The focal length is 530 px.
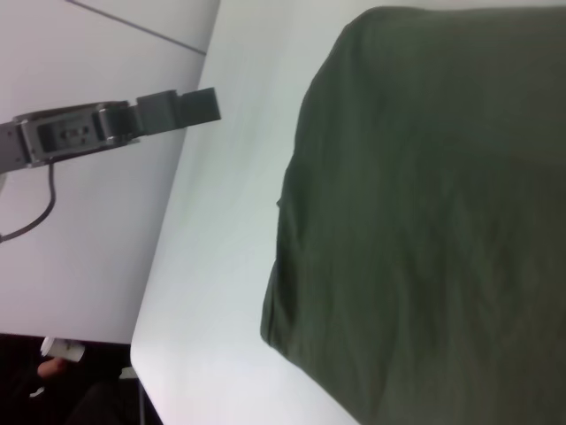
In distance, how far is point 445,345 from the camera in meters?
0.26

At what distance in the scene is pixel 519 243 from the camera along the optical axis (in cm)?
23.0

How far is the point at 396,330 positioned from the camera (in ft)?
0.91

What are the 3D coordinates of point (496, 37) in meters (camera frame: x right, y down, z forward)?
(0.101, -0.085, 0.261)

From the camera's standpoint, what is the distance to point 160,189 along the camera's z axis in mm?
723

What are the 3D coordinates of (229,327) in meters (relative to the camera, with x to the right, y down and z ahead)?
(-0.052, 0.099, 0.472)

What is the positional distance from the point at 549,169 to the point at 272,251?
246 millimetres

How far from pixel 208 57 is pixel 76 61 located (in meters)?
0.16

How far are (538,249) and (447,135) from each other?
0.265 ft

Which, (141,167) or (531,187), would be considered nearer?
(531,187)

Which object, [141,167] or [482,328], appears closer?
[482,328]

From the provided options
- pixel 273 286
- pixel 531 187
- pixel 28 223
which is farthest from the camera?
pixel 28 223

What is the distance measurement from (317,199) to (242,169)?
194 millimetres

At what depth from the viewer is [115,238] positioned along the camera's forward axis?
2.337ft

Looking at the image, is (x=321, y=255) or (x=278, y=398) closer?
(x=321, y=255)

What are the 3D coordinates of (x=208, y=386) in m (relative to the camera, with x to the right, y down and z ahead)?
(-0.072, 0.155, 0.485)

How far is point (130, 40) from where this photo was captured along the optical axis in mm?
667

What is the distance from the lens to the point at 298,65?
1.505ft

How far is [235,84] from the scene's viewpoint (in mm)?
577

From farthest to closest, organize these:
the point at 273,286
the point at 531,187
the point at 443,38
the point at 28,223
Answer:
the point at 28,223
the point at 273,286
the point at 443,38
the point at 531,187

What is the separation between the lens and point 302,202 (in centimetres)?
34.3

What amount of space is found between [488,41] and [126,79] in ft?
1.69
